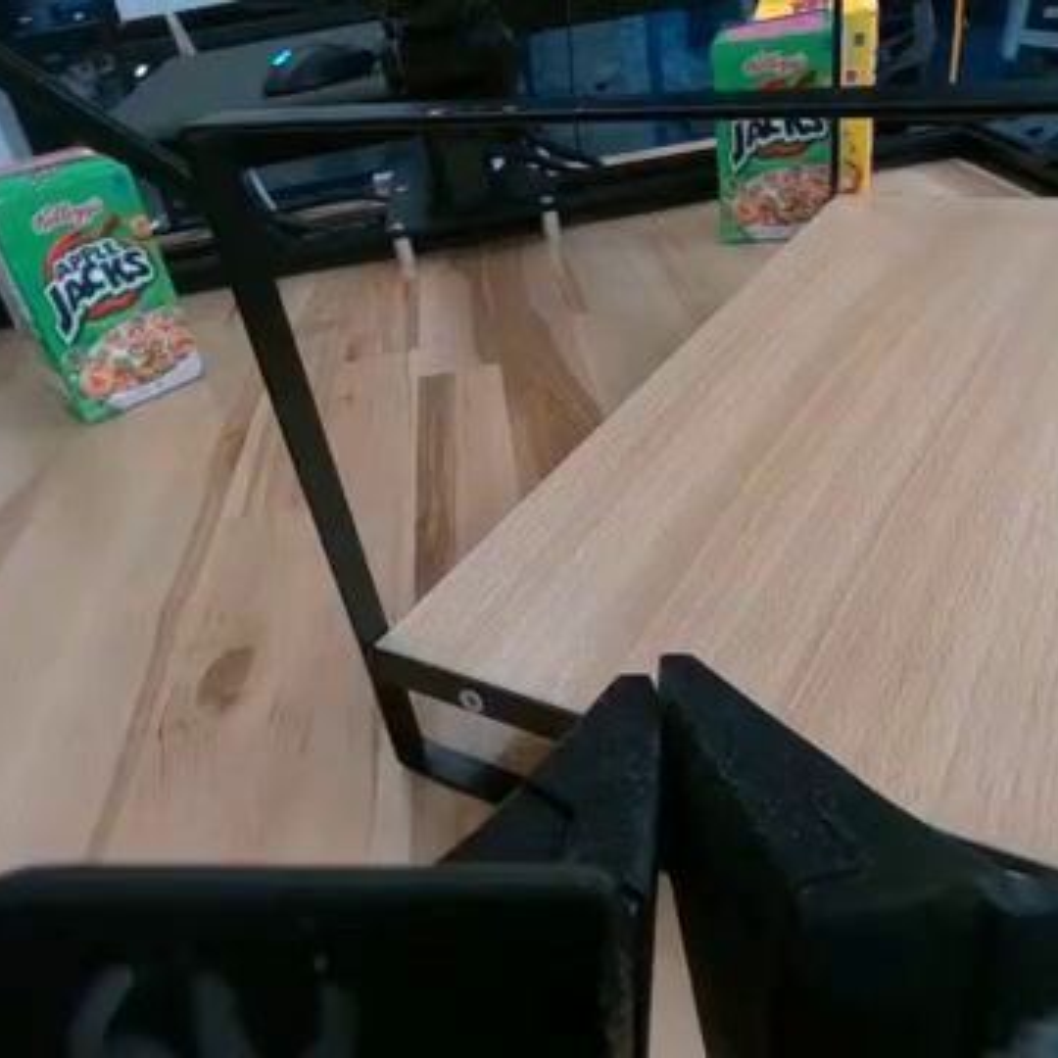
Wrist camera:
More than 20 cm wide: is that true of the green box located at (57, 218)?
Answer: nope
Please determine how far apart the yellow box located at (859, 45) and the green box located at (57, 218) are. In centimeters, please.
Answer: 43.3
